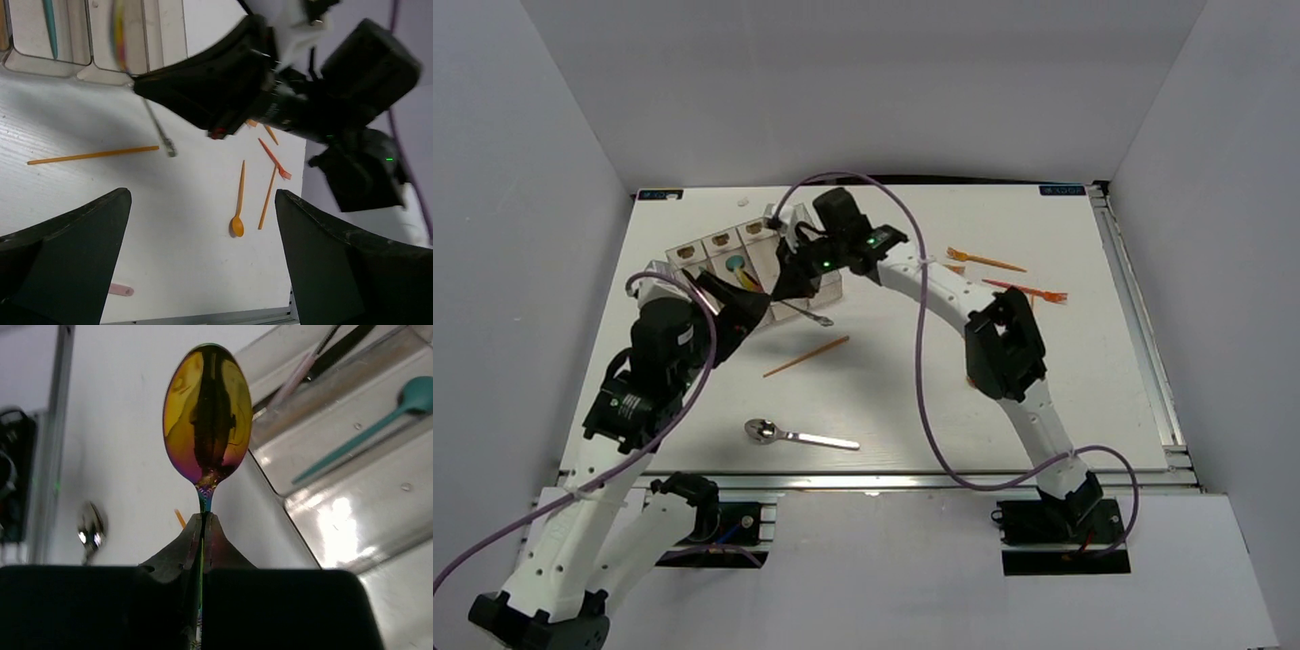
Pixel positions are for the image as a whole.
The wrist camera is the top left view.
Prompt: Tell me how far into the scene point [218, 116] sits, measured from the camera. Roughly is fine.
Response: Approximately 26 cm.

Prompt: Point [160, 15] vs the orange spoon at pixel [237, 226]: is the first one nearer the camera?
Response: Yes

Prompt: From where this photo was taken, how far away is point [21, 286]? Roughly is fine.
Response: Its depth is about 7 cm.

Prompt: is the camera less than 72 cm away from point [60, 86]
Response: Yes

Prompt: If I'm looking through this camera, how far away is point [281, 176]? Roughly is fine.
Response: That's 76 cm.

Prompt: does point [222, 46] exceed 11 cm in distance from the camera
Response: Yes

